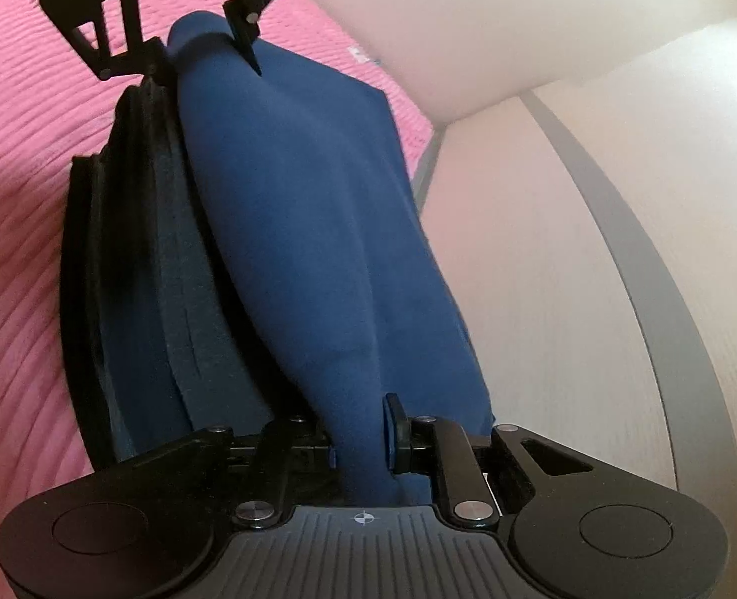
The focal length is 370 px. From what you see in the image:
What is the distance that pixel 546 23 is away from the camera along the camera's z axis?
2.938ft

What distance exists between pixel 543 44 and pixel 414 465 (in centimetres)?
138.8

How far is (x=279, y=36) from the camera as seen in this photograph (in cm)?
74.1

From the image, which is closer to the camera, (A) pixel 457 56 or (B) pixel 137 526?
(B) pixel 137 526

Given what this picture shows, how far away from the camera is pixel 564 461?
0.07m

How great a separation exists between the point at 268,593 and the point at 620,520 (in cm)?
5.9

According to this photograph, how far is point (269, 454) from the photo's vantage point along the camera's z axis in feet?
0.25

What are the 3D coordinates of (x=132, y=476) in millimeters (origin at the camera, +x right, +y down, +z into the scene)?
(-47, 35, 58)

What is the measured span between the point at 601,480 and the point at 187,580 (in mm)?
77

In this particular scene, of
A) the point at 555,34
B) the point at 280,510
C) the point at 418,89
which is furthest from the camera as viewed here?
the point at 418,89

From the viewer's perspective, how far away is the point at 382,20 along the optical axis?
109.6 cm

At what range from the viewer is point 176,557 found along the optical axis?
40 millimetres

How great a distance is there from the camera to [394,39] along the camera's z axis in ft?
3.72

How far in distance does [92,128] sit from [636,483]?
539 millimetres

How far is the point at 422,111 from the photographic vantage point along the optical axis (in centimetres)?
128.8

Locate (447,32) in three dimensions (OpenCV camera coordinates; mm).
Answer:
(286, -946, 1057)

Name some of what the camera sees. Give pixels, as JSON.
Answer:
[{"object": "pale wooden headboard", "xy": [564, 278]}, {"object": "blue garment", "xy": [305, 228]}]

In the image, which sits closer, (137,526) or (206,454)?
(137,526)
